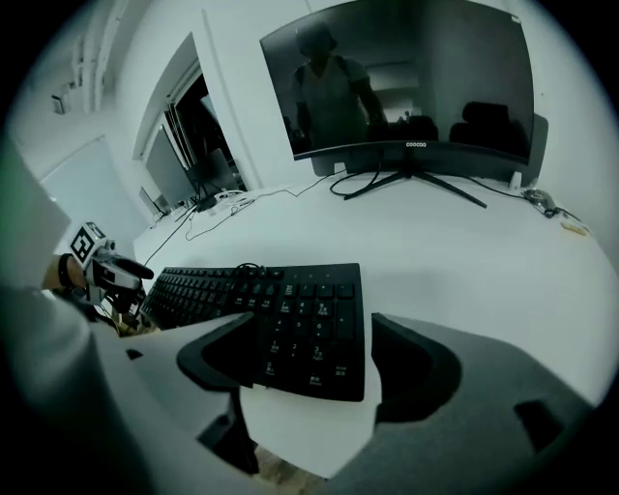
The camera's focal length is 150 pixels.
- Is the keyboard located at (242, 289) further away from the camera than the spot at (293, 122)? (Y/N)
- N
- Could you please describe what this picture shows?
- A gripper with dark-tipped jaws is holding or reaching around the end of a black keyboard on a white desk, with a curved monitor that is switched off behind it.
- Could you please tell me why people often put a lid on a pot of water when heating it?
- A lid keeps the heat in, so the water boils sooner.
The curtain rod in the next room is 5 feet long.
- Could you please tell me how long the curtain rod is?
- The curtain rod is 5 feet long.
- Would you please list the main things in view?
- Keyboard, monitor, cables, white desk, gripper jaws.
